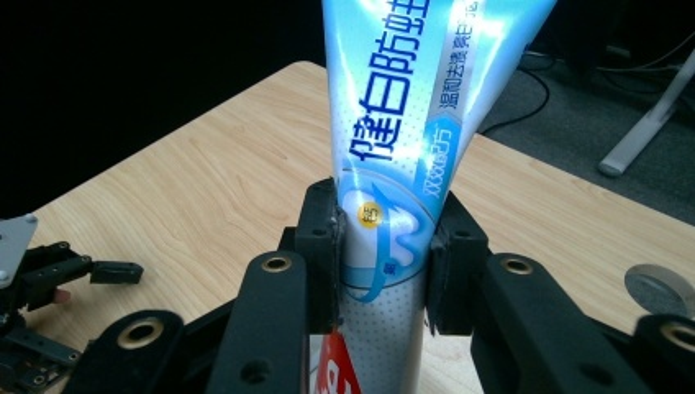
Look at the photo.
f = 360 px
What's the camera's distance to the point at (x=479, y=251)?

Roughly 7.7 centimeters

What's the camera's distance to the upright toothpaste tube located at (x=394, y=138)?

Roughly 8.2 centimeters

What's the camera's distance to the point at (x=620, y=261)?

Roughly 30.2 centimeters

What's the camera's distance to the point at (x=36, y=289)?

Roughly 27.2 centimeters

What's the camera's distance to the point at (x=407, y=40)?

Roughly 7.9 centimeters

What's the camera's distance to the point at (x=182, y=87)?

Roughly 77.9 centimeters

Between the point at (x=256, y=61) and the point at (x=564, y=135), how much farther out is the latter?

Roughly 41.0 centimeters

